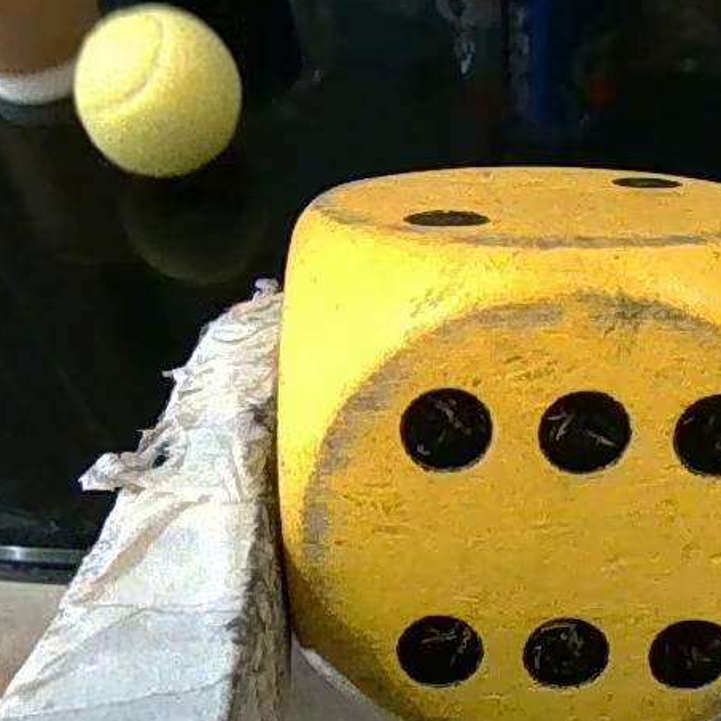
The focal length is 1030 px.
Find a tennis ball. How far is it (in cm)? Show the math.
Position in the image: (156, 74)
Opposite edges: (129, 8), (184, 173)
Size in the image = sqrt((184 - 129)^2 + (173 - 8)^2) = 174 px
Actual size: about 6.5 cm
Depth = focal length * actual size / size in the image = 1030 * 6.5 / 174 = 38.5 cm
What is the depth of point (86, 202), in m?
0.430
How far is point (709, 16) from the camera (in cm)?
48.7
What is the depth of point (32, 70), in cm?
46.1
